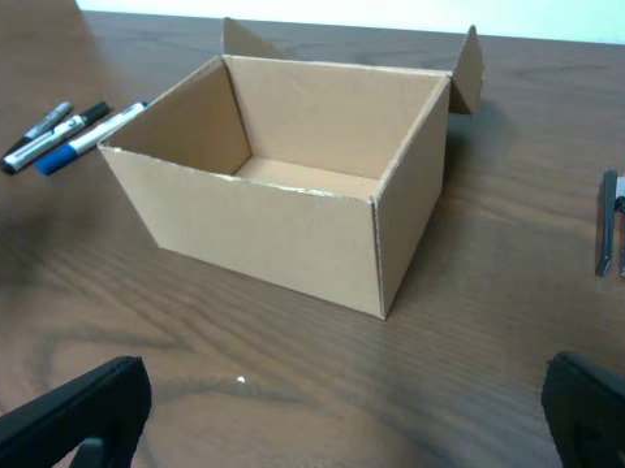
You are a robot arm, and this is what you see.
* **the box at (x=276, y=161) left-right relation to gripper:** Left.
* **camera-to-box at (x=276, y=161) distance:** 16 in.
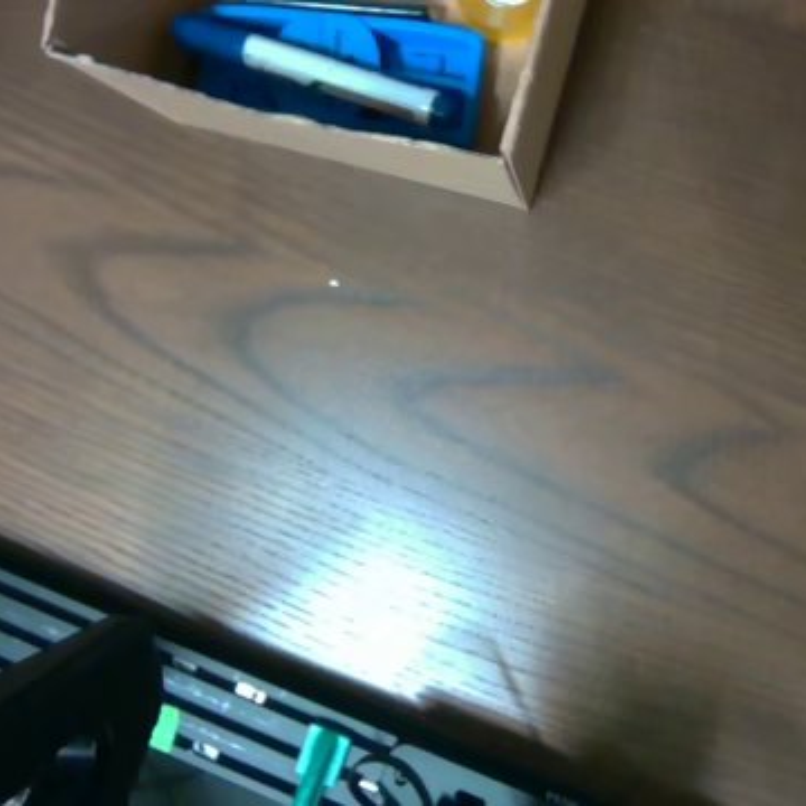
* **the box at (x=106, y=34) left-right relation to gripper:** Left.
* **camera-to-box at (x=106, y=34) distance:** 12 in.
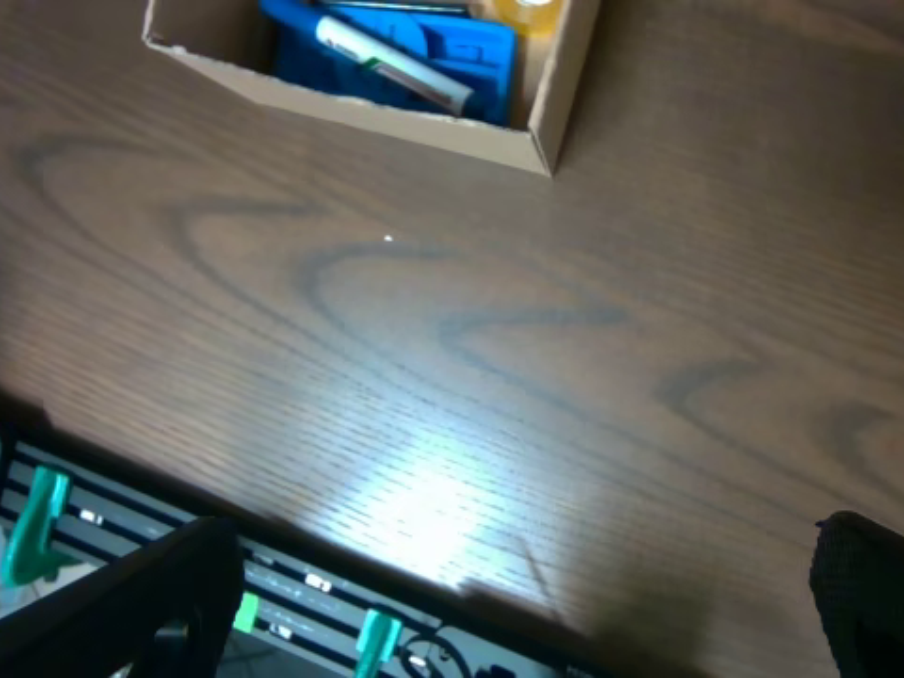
* **the box at (x=213, y=34) left-right relation to gripper:** Left.
* **camera-to-box at (x=213, y=34) distance:** 13 in.
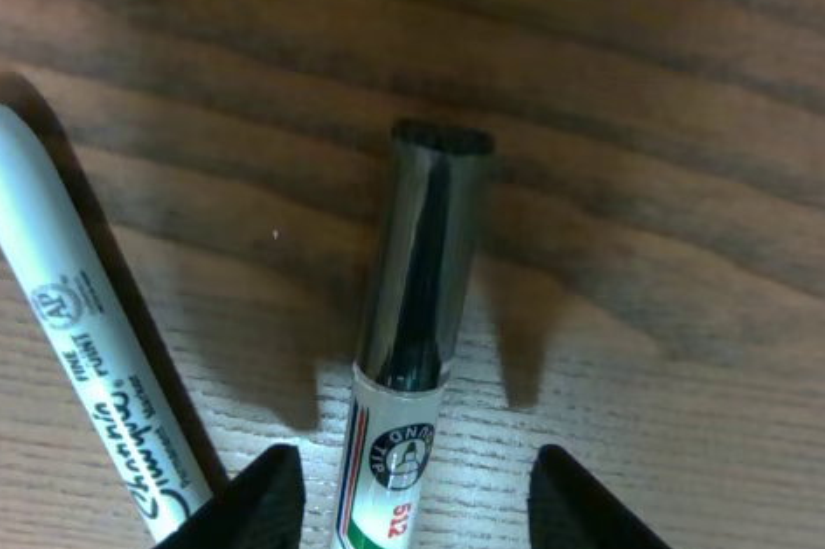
* **the white marker at (x=9, y=170) left-right relation to gripper:** Left.
* **camera-to-white marker at (x=9, y=170) distance:** 3 in.
